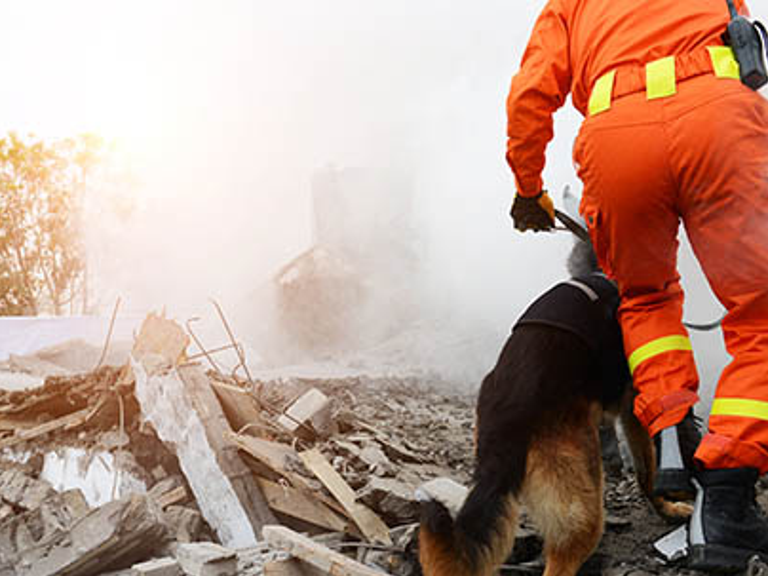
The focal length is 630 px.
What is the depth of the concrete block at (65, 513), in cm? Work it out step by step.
Endpoints: (42, 521), (85, 496)
True size ≈ 26.1 cm
Apparent size = √((85 - 42)² + (521 - 496)²) = 50 px
Distance from the camera = focal length × true size / apparent size = 630 × 26.1 / 50 = 328.9 cm
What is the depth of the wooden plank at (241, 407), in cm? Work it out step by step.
Endpoints: (210, 381), (264, 433)
True size ≈ 39.9 cm
Apparent size = √((264 - 210)² + (433 - 381)²) = 75 px
Distance from the camera = focal length × true size / apparent size = 630 × 39.9 / 75 = 335.2 cm
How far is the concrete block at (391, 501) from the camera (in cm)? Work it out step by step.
Endpoints: (359, 500), (417, 500)
True size ≈ 21.8 cm
Apparent size = 417 - 359 = 58 px
Distance from the camera = focal length × true size / apparent size = 630 × 21.8 / 58 = 236.8 cm
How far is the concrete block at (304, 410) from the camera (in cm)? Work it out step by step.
Endpoints: (276, 419), (331, 419)
True size ≈ 27.9 cm
Apparent size = 331 - 276 = 55 px
Distance from the camera = focal length × true size / apparent size = 630 × 27.9 / 55 = 319.6 cm
